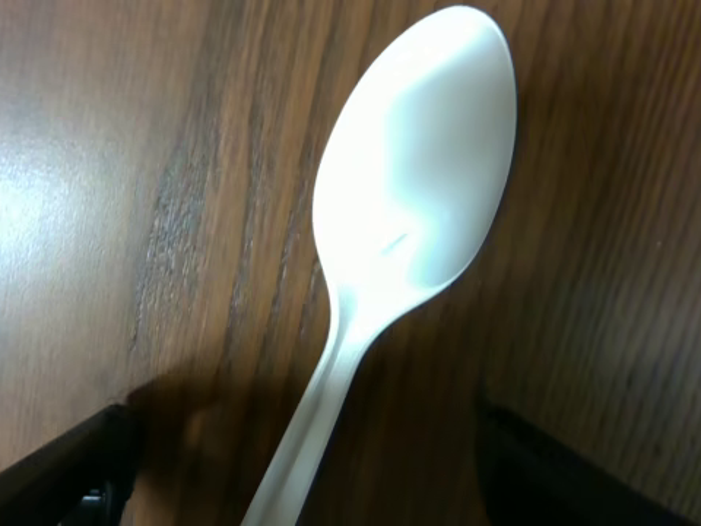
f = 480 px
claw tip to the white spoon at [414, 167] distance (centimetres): 5.7
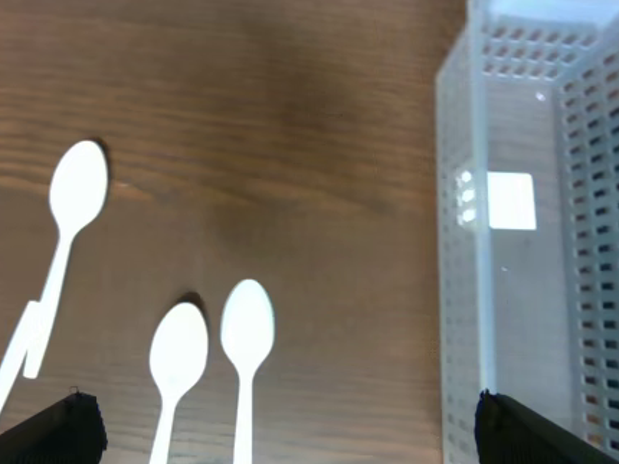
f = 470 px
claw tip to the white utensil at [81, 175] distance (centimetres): 29.4
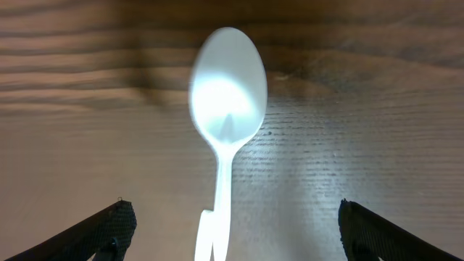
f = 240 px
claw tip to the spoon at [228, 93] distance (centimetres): 5.6
